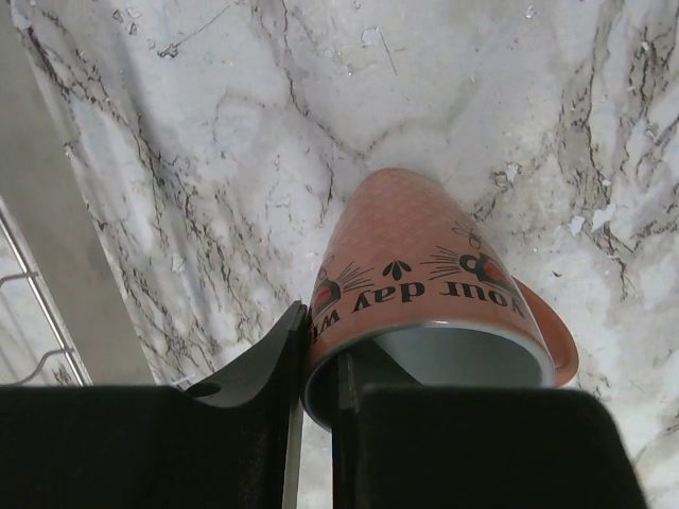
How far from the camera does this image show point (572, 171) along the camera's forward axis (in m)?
0.17

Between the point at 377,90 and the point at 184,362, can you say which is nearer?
the point at 377,90

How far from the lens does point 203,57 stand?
0.17 m

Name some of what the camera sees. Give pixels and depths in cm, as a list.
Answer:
- pink mug (424, 255): 11.0 cm

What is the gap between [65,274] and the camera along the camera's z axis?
0.458 ft

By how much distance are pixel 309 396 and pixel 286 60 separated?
13.1 cm

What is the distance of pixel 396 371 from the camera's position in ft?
0.28

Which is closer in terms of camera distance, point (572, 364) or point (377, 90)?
point (572, 364)

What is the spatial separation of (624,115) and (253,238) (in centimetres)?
16.6

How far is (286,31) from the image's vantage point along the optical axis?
16.3 centimetres

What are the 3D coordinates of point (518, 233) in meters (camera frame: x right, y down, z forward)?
(0.078, -0.012, 0.185)

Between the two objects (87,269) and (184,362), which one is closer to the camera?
(87,269)

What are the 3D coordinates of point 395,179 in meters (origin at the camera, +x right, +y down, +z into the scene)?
(0.020, -0.031, 0.160)

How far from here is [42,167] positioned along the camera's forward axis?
0.443 feet

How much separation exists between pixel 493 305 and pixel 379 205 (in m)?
0.06

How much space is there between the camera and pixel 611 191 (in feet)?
0.57

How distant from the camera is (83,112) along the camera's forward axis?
0.613 feet
